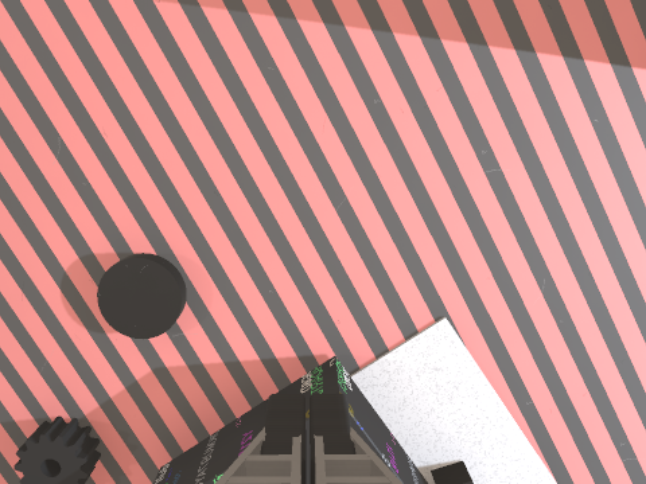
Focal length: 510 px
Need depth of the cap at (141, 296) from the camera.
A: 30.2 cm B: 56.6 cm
A
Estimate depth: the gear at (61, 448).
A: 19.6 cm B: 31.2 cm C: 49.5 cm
B
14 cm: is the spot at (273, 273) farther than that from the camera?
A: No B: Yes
B
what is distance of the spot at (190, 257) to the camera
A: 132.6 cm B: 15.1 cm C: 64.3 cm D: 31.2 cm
D
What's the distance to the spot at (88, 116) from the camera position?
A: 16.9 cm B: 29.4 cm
B
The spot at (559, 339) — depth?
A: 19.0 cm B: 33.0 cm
B
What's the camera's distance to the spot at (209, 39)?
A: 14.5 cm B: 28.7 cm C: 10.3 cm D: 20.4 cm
B
